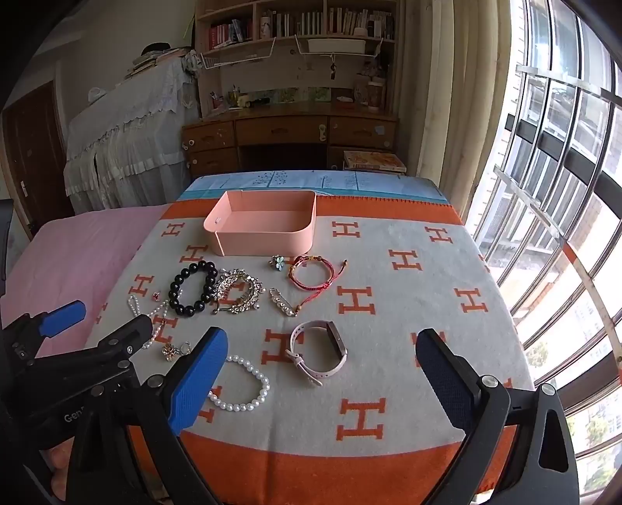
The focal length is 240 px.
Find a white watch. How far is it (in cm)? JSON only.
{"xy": [314, 376], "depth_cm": 22.9}
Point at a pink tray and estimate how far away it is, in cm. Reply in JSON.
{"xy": [247, 223], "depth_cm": 42.5}
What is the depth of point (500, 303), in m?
0.29
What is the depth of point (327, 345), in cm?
26.3
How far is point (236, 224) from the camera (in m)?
0.42
